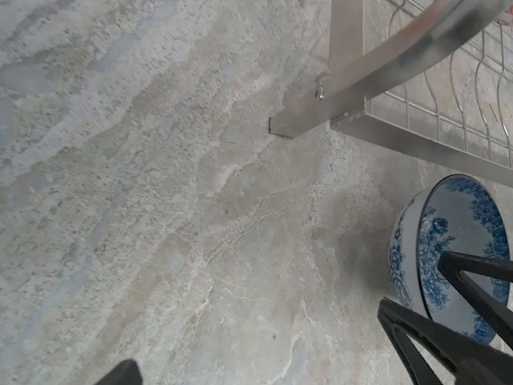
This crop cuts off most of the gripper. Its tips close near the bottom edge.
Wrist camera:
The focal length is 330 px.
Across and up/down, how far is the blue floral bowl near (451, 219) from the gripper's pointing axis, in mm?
Right 132 millimeters and down 61 millimeters

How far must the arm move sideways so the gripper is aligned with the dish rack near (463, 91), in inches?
Right 7.3 inches

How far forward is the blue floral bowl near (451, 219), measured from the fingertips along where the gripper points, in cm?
17.9 centimeters

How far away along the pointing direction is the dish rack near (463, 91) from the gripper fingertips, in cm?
31.1 centimeters

